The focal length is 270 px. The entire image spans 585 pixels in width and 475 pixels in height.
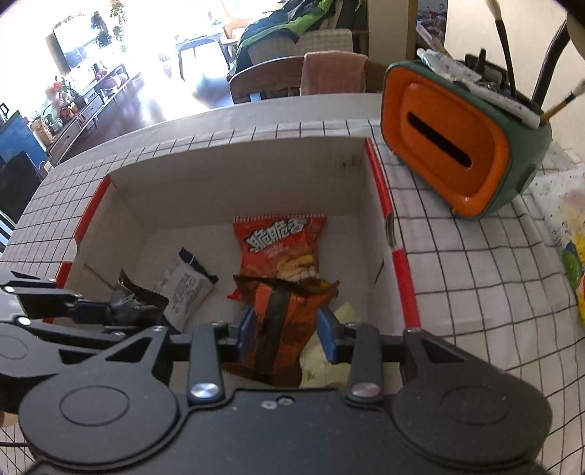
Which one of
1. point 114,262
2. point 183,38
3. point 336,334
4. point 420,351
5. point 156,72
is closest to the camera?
point 420,351

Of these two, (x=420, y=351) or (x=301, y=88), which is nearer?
(x=420, y=351)

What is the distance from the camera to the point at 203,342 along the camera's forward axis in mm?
80

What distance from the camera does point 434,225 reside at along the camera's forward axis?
0.28 metres

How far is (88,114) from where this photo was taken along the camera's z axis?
7.105 ft

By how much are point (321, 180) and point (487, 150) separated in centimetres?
16.9

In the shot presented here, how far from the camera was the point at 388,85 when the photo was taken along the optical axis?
267mm

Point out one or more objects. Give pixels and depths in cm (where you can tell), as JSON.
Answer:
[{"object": "colourful printed bag", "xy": [570, 249]}, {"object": "pale yellow packet", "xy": [325, 362]}, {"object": "brown-orange foil bag", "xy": [282, 322], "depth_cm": 18.6}, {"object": "box", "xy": [238, 172], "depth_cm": 25.4}, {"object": "orange-and-green tissue holder", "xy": [450, 154], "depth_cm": 23.8}]

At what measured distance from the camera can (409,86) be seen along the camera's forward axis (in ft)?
0.81

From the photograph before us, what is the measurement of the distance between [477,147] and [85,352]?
32.8 centimetres

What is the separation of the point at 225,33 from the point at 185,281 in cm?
392.1

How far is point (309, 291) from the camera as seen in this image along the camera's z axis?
204 mm

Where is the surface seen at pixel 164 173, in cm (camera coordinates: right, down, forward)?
(-12.6, -7.7, 25.3)

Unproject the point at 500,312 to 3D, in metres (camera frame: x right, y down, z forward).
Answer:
(0.221, 0.067, 0.212)

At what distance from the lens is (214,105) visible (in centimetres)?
215.6

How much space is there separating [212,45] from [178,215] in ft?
12.15

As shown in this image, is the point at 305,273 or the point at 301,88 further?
the point at 301,88

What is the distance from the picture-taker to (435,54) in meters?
0.23
